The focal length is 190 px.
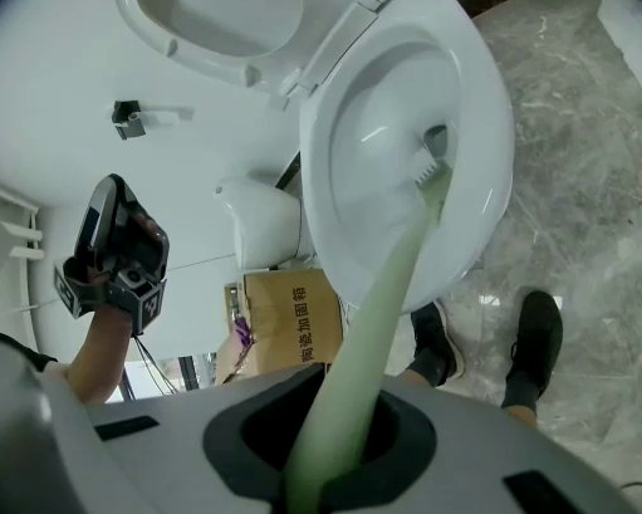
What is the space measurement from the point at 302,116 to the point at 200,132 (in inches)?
33.90

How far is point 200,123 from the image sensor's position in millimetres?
798

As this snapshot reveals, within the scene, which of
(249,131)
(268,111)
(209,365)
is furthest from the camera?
(209,365)

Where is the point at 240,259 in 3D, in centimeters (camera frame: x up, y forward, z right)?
(-1.4, 128.0, -56.4)

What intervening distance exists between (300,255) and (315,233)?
110.5 cm

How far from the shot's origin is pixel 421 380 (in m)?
0.354

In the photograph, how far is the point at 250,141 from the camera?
3.361ft

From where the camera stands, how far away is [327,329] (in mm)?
883

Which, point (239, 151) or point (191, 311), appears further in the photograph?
point (191, 311)

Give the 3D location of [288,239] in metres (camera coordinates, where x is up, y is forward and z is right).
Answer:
(0.129, 1.367, -0.237)

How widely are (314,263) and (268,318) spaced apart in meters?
0.497

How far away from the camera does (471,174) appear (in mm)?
116

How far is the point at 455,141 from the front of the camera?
0.292 metres

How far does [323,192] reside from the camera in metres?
0.353

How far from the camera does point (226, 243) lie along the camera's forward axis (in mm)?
1744

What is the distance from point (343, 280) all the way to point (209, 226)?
1802 millimetres
